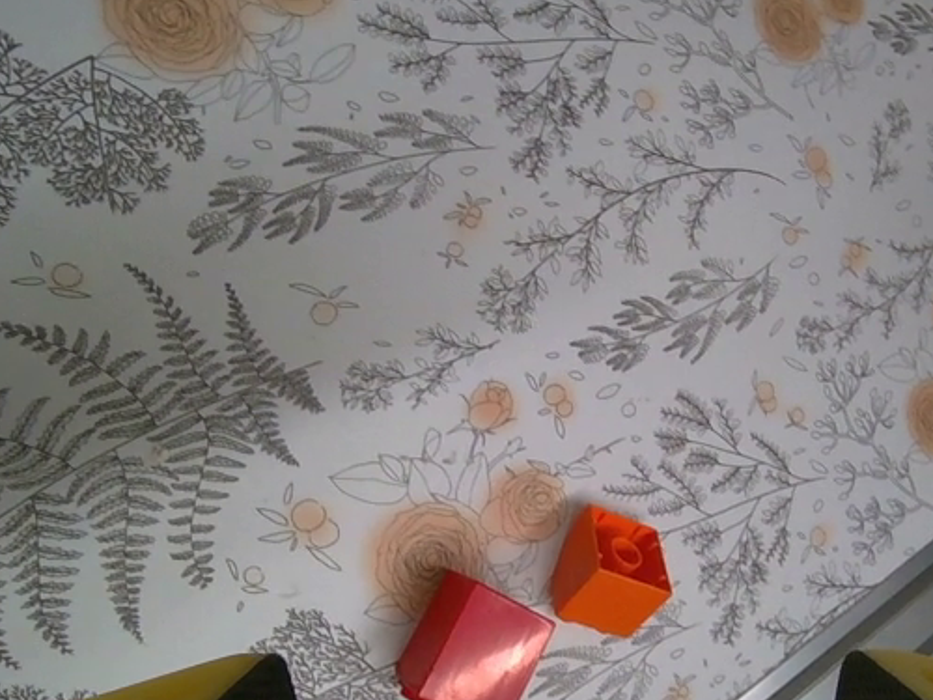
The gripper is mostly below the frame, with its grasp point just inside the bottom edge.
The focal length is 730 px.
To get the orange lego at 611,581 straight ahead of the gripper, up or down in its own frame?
You'd move down.
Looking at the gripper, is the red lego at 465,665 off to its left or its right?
Should be left.
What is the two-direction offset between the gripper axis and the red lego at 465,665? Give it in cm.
Shift 2.9 cm left and 9.2 cm down.
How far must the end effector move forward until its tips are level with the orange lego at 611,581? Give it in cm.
It's 12.8 cm.
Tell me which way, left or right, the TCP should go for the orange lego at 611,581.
Right.
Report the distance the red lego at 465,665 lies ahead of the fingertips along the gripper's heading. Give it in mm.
The red lego at 465,665 is 97 mm ahead.
